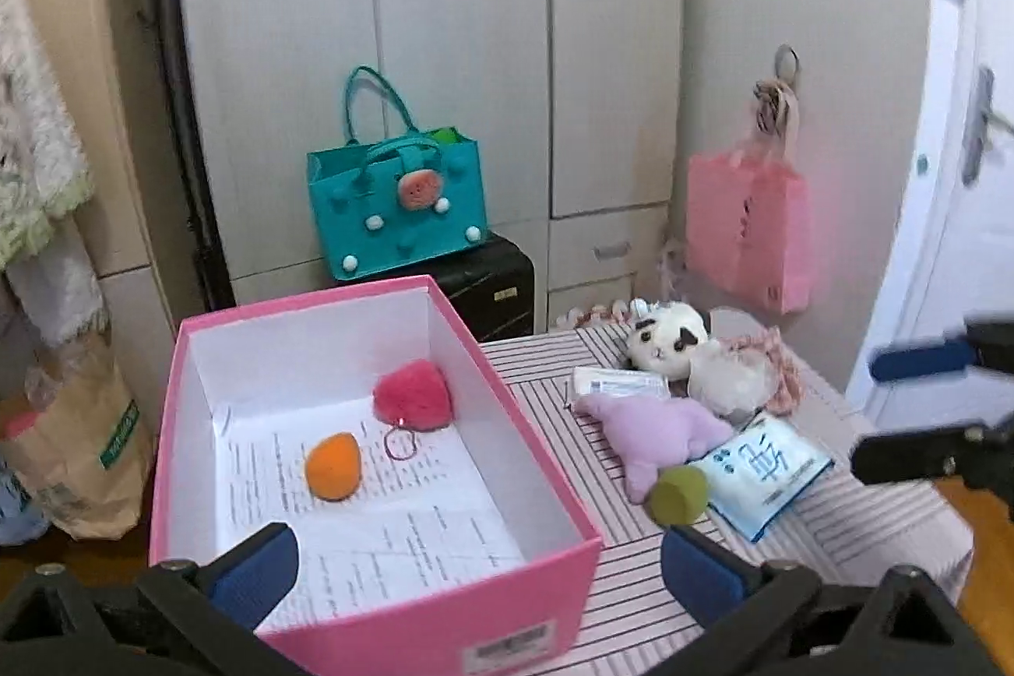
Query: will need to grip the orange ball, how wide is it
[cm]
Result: 4.0cm
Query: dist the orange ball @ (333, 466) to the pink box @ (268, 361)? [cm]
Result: 11.5cm
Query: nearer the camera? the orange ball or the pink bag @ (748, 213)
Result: The orange ball
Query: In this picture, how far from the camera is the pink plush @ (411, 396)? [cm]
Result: 46.2cm
